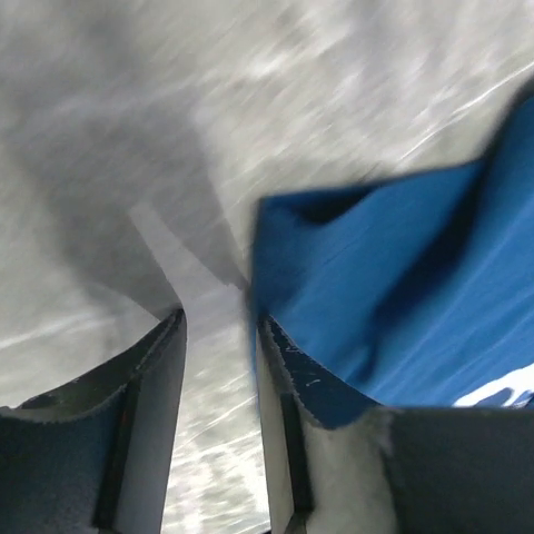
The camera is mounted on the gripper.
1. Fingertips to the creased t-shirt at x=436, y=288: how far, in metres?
Around 0.081 m.
